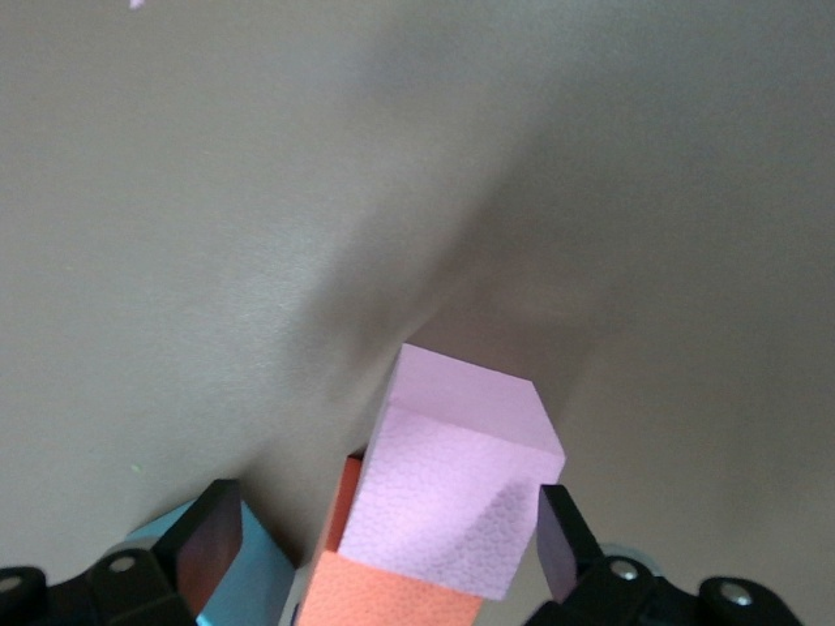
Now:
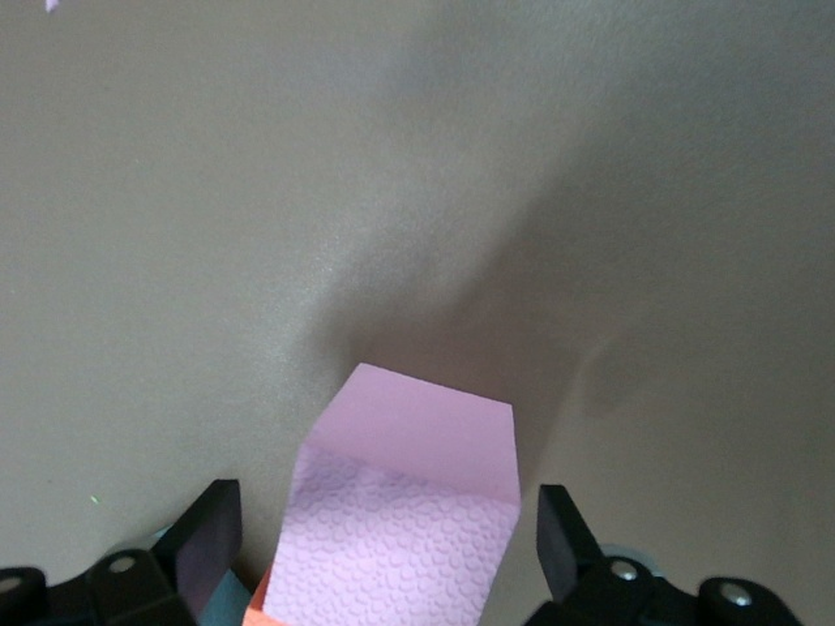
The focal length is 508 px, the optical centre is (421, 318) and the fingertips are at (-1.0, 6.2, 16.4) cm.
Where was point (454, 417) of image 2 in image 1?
[493, 390]
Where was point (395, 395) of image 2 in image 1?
[442, 371]
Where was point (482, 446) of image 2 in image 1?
[522, 412]
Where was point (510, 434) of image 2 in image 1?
[539, 404]
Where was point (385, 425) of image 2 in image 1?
[445, 394]
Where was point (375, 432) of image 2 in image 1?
[439, 399]
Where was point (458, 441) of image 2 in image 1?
[503, 408]
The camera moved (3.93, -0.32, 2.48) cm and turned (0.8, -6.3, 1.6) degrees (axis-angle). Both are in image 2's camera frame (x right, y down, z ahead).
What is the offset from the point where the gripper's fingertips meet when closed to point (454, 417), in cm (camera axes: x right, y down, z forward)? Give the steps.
In image 1: (493, 390)
Lens distortion: small
Corrected for the turn = (493, 390) rotated by (-0.8, 6.3, -1.6) degrees = (553, 396)
Parallax in x = 553 − 454 = 99 px
Pixels from centre = 553 − 421 = 132 px
Depth = (focal length × move right − pixels from centre × move ahead) ÷ parallax = (508 × 3.93 − 132 × 2.48) ÷ 99 = (1996.44 − 327.36) ÷ 99 = 1669.08 ÷ 99 = 16.9 cm
Right of the camera = (x − centre x) × depth ÷ focal length = (454 − 421) × 16.9 ÷ 508 = 1.1 cm
Down from the camera = (y − centre y) × depth ÷ focal length = (417 − 318) × 16.9 ÷ 508 = 3.3 cm
Offset = (right, down, depth) − fingertips = (1.1, 3.3, 16.9) − (-1.0, 6.2, 16.4) = (2.1, -2.9, 0.5) cm
Would the fingertips close on that exact spot? no
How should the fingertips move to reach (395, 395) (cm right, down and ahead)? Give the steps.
In image 1: (442, 371)
Lens distortion: small
Corrected for the turn = (442, 371) rotated by (-0.8, 6.3, -1.6) degrees = (500, 377)
Parallax in x = 500 − 395 = 105 px
Pixels from centre = 500 − 421 = 79 px
Depth = (focal length × move right − pixels from centre × move ahead) ÷ parallax = (508 × 3.93 − 79 × 2.48) ÷ 105 = (1996.44 − 195.92) ÷ 105 = 1800.52 ÷ 105 = 17.1 cm
Right of the camera = (x − centre x) × depth ÷ focal length = (395 − 421) × 17.1 ÷ 508 = -0.9 cm
Down from the camera = (y − centre y) × depth ÷ focal length = (395 − 318) × 17.1 ÷ 508 = 2.6 cm
Offset = (right, down, depth) − fingertips = (-0.9, 2.6, 17.1) − (-1.0, 6.2, 16.4) = (0.1, -3.6, 0.7) cm
Would the fingertips close on that exact spot? no
